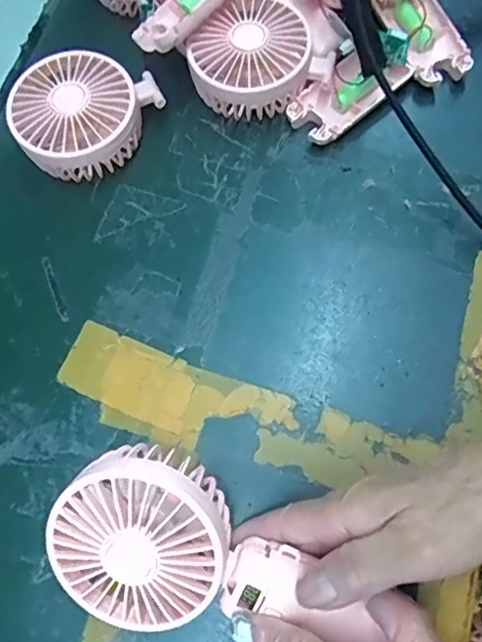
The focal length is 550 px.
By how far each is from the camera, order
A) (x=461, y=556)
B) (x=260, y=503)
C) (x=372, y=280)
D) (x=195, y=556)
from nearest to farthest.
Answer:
(x=461, y=556), (x=195, y=556), (x=260, y=503), (x=372, y=280)

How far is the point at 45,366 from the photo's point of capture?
0.356 m

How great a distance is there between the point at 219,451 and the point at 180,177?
0.644 feet

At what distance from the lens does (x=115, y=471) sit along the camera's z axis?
0.840 feet

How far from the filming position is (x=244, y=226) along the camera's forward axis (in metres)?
0.381

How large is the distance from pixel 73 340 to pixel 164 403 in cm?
7.6

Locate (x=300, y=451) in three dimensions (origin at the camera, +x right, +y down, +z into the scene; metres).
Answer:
(0.035, 0.078, 0.330)

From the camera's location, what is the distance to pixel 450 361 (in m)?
0.343

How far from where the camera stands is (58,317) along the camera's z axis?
366mm

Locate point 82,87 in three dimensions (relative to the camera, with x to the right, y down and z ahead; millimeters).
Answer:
(-108, -159, 372)

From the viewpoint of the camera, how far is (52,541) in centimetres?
26.8

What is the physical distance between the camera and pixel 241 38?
1.237ft

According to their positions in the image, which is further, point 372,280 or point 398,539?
point 372,280

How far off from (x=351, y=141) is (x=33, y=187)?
0.233m

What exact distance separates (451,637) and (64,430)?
0.810 ft

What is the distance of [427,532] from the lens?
22.3cm

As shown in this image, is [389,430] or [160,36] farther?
[160,36]

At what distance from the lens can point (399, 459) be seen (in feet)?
1.066

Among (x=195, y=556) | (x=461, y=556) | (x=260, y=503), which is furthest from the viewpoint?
(x=260, y=503)

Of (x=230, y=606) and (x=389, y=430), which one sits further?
(x=389, y=430)

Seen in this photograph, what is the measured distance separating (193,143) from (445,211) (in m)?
0.187

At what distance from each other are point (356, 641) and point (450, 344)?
0.179 meters

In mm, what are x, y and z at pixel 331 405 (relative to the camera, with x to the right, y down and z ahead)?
(55, 52, 338)
